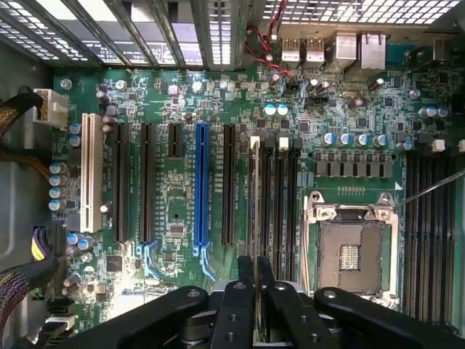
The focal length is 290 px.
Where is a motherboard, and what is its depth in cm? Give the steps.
Position in the image: (189, 171)
Endpoints: (50, 201), (406, 189)
Size in the image = √((406 - 50)² + (201 - 189)²) = 356 px
Physical size ≈ 27.2 cm
Depth = focal length · physical size / size in the image = 290 · 27.2 / 356 = 22.2 cm
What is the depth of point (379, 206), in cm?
22.3
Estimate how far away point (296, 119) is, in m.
0.222
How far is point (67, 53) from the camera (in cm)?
19.4
